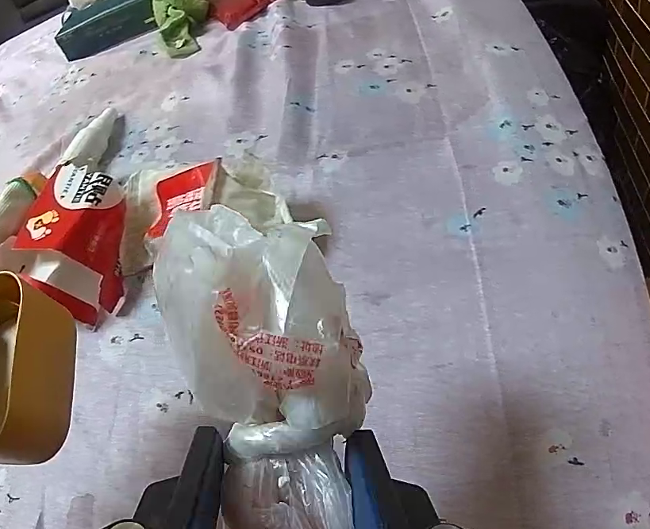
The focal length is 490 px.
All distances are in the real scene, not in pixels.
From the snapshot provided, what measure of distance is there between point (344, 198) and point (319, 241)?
33 mm

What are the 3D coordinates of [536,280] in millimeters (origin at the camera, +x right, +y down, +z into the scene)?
(103, 6, 222)

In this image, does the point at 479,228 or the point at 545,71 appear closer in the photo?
the point at 479,228

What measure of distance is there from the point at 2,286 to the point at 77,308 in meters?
0.119

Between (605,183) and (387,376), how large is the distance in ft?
0.575

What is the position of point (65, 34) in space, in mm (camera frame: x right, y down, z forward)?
(-310, -295, 494)

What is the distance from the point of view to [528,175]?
259mm

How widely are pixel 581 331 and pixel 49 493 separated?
0.919ft

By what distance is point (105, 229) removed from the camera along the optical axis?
266mm

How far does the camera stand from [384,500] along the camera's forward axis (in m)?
0.082

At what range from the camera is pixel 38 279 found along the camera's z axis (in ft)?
0.805

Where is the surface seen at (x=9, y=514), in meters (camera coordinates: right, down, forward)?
(-0.174, 0.136, 0.202)

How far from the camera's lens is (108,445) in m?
0.220

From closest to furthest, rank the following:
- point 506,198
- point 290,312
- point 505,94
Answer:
point 290,312 → point 506,198 → point 505,94

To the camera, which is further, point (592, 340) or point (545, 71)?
point (545, 71)

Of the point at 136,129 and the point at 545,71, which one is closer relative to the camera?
the point at 545,71

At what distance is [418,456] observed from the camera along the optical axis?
18.8 centimetres

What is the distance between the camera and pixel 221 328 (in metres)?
0.107

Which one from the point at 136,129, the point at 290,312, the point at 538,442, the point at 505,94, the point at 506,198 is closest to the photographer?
the point at 290,312

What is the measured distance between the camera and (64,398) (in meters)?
0.132

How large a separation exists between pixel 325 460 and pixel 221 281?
0.047 metres

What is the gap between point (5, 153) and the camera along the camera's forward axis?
0.436 m

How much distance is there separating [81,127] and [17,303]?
1.040ft
